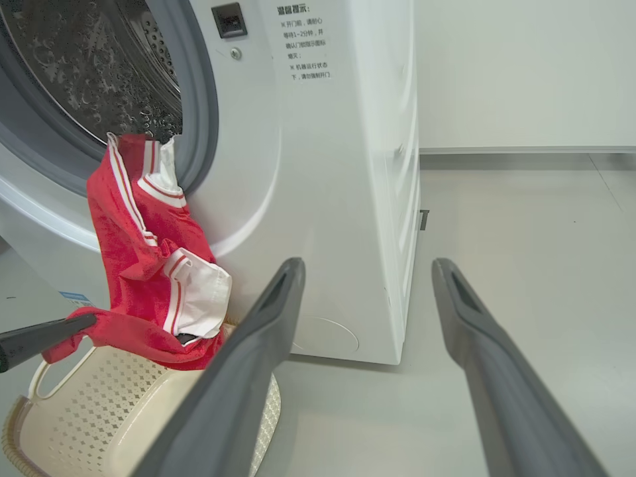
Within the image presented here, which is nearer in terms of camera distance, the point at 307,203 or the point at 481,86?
the point at 307,203

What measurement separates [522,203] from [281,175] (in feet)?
1.91

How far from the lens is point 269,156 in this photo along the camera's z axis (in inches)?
10.18

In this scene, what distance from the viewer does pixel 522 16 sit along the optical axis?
562 mm

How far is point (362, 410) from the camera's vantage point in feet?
1.24

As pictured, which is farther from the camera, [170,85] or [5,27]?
[170,85]

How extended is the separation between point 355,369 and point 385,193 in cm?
26.1

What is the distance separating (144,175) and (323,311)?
21.3 cm

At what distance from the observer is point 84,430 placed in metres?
0.39

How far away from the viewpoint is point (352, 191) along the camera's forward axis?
24.5 cm

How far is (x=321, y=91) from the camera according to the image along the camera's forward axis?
20.7 centimetres

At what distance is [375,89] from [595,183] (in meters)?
0.67

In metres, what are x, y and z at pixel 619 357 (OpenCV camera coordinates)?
(0.372, 0.146, 0.349)

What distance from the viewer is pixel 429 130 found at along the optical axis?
726mm

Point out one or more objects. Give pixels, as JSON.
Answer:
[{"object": "grey rubber ring", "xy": [200, 119]}]

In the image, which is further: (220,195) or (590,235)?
(590,235)

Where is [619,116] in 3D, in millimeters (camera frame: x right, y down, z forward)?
(595, -245, 592)

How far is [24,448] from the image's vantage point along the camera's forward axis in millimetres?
307
